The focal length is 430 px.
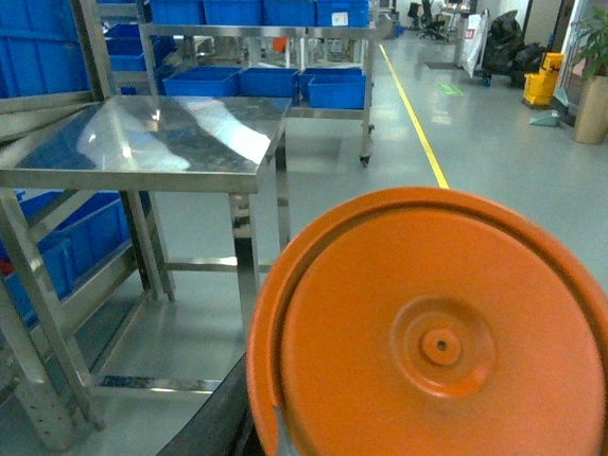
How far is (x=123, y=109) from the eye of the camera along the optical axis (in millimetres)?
1183

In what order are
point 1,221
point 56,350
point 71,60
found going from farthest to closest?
1. point 71,60
2. point 56,350
3. point 1,221

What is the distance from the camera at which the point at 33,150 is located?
2.951ft

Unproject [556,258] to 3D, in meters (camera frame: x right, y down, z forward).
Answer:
(0.041, 0.005, 0.067)

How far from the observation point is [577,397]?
2.51 inches

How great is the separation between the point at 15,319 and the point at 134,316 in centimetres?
60.0

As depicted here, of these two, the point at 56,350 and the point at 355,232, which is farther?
the point at 56,350

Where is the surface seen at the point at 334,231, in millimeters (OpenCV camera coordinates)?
(5, 1, 70)

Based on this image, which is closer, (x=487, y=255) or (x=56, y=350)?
(x=487, y=255)

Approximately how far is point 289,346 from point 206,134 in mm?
976

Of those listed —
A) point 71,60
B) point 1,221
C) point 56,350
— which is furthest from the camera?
point 71,60

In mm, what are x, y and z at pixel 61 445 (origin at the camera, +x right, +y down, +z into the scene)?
(-631, 569, 1112)

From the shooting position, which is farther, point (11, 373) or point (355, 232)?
point (11, 373)

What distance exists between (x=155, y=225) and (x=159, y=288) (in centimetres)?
29.4

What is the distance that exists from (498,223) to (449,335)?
0.066 ft

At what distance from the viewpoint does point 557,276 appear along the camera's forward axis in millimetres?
66

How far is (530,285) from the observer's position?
67mm

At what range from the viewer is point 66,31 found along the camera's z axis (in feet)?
3.981

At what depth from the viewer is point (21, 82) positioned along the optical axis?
1.074 meters

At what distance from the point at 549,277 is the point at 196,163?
0.808m

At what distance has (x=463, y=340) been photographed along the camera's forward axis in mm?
69

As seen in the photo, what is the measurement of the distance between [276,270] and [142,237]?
5.107 feet

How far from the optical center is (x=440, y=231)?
6.8 cm
